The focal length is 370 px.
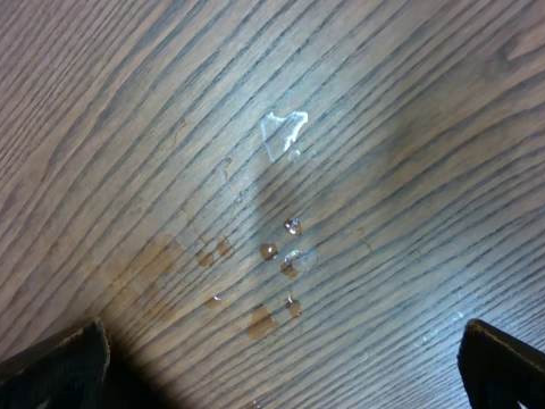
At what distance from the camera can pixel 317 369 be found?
20.9 cm

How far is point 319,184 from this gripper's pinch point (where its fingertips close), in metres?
0.10

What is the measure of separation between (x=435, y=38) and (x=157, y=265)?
18.4 centimetres

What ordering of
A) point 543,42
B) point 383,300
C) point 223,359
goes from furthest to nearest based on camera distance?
point 223,359 → point 383,300 → point 543,42

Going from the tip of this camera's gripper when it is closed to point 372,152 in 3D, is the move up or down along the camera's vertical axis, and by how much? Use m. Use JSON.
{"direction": "up", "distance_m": 0.059}

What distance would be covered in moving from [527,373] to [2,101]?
0.26 metres

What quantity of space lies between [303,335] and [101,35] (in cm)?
19.2

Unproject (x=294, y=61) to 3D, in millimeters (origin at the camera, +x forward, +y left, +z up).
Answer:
(174, -11, 68)

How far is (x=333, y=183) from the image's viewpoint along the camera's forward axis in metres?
0.18

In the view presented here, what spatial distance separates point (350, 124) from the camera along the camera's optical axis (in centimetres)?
17.5

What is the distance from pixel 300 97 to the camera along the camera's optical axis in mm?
177

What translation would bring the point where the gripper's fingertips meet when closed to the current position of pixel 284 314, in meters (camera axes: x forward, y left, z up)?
(0.110, -0.005, -0.026)

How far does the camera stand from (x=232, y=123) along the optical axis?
0.19 metres

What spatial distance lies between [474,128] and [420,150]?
0.98 inches

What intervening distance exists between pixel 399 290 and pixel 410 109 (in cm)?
9.1

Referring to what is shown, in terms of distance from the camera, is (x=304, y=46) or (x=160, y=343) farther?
(x=160, y=343)

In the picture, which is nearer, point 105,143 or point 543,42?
point 543,42

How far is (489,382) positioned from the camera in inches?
3.19

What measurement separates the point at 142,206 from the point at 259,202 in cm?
6.7

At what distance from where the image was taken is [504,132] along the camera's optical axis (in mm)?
163

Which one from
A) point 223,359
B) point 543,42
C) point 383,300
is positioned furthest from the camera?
point 223,359

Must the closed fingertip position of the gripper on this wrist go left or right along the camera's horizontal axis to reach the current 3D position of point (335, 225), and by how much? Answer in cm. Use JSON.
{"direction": "right", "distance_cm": 3.0}

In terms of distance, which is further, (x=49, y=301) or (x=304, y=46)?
(x=49, y=301)

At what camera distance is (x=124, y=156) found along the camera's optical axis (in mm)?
202

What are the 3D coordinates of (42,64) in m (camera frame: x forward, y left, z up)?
(0.200, 0.124, 0.076)

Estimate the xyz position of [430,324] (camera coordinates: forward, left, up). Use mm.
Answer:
(190, -83, -63)

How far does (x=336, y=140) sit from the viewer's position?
7.02 inches
